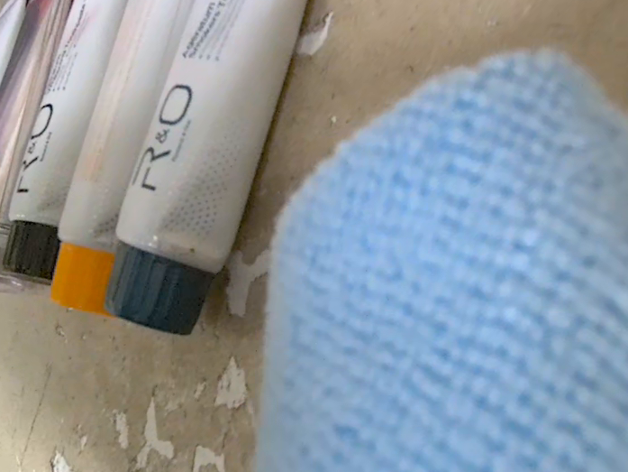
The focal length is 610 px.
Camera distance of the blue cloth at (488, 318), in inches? 2.1
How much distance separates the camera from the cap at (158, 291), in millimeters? 167
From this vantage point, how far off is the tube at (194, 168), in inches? 6.5
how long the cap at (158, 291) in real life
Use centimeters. 2.6
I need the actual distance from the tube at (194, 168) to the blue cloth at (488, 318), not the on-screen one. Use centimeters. 12.7
